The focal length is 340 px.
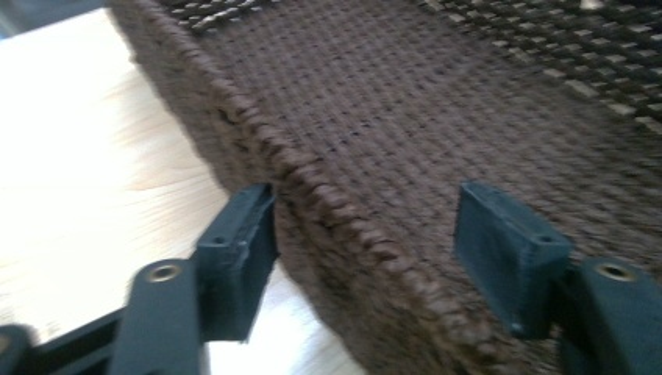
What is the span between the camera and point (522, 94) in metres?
0.26

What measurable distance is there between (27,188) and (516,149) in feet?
1.08

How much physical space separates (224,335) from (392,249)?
4.1 cm

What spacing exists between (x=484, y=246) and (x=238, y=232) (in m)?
0.06

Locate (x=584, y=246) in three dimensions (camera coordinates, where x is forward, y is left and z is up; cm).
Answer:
(18.9, -14.2, -3.3)

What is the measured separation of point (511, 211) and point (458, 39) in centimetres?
26.2

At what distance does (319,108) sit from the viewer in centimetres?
25.0

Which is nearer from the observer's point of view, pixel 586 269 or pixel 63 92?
pixel 586 269

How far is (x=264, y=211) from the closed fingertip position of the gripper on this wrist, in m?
0.04

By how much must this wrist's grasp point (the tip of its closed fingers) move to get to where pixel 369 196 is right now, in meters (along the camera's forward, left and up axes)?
(0.094, -0.013, 0.002)

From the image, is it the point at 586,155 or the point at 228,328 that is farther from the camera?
the point at 586,155

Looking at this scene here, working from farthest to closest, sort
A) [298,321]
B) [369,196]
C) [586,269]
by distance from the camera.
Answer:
[369,196]
[298,321]
[586,269]

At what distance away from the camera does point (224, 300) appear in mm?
70

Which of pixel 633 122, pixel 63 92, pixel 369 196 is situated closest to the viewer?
pixel 369 196

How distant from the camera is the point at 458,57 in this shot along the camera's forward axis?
282mm

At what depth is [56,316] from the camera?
18.2cm

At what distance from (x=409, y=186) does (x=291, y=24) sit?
0.642ft

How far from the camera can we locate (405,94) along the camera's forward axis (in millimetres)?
258

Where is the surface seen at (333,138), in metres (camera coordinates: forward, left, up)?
(0.234, -0.001, 0.034)

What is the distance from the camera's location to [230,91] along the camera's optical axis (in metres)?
0.12

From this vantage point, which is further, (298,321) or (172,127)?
(172,127)

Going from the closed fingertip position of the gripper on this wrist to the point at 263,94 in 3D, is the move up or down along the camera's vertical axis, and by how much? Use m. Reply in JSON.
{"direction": "up", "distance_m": 0.079}

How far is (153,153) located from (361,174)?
0.488 feet

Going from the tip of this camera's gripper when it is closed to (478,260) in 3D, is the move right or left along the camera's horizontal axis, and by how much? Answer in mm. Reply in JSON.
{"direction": "right", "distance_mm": 29}

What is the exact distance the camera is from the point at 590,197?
0.21 meters

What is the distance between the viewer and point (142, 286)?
0.206 ft

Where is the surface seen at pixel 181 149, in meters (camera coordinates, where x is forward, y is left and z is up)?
(0.243, 0.108, 0.028)
